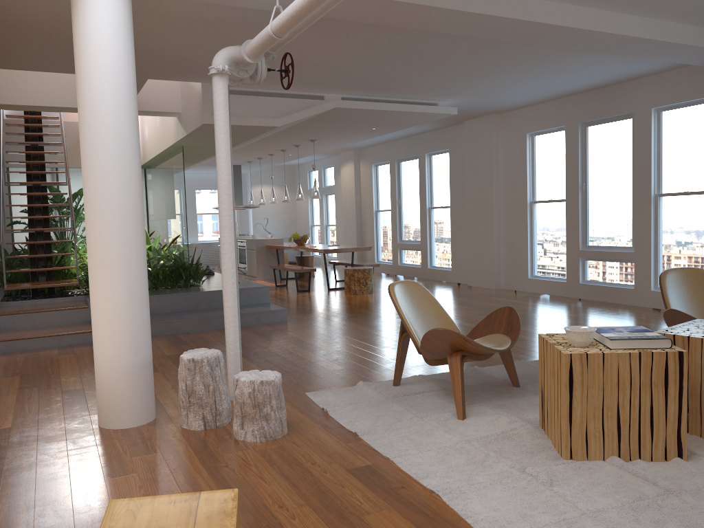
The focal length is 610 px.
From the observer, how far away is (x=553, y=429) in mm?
3034

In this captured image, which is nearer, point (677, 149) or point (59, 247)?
point (677, 149)

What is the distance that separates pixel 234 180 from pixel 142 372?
36.3 feet

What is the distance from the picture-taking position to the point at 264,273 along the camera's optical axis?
487 inches

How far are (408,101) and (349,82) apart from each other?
1.36m

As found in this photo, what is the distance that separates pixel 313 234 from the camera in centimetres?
1643

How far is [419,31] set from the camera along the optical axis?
16.6ft

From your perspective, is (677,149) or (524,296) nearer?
(677,149)

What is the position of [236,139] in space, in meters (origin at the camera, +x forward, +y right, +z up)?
(8.00, -1.52, 1.64)

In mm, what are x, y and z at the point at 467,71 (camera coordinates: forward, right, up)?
(6523, 1239, 2063)

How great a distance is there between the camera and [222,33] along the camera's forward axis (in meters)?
4.95

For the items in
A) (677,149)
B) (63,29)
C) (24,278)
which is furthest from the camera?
(24,278)

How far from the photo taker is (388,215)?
1280cm

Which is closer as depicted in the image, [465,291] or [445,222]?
[465,291]

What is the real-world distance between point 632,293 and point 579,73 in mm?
2721

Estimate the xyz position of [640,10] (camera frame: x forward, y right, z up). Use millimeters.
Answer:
(5015, 2372, 2084)

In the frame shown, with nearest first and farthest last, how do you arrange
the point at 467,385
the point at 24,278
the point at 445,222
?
the point at 467,385 < the point at 24,278 < the point at 445,222

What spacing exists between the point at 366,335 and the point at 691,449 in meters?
3.56

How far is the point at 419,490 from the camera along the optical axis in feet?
8.55

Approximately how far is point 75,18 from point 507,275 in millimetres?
7403

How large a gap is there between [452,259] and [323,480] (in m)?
8.28

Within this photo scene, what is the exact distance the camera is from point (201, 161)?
11388mm

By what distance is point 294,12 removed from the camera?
10.2ft
